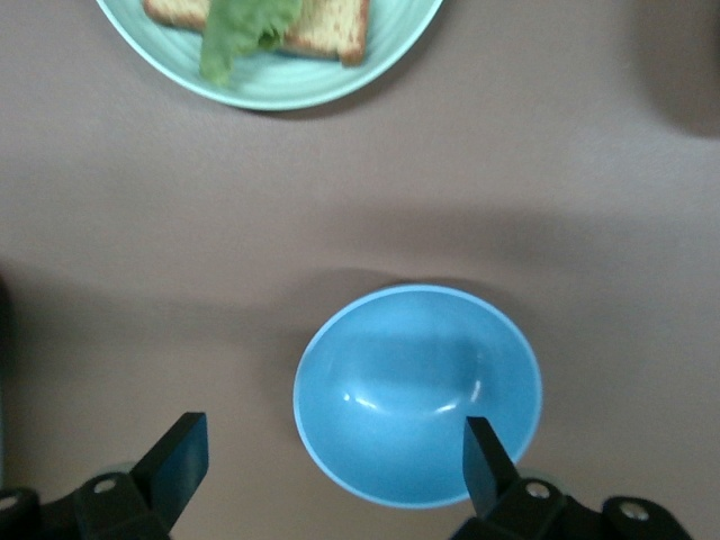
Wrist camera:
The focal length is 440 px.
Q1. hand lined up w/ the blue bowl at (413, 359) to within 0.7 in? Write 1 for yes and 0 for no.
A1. 0

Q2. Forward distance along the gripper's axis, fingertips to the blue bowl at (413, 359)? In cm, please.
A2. 11.9 cm.

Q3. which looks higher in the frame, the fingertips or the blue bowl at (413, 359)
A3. The blue bowl at (413, 359).

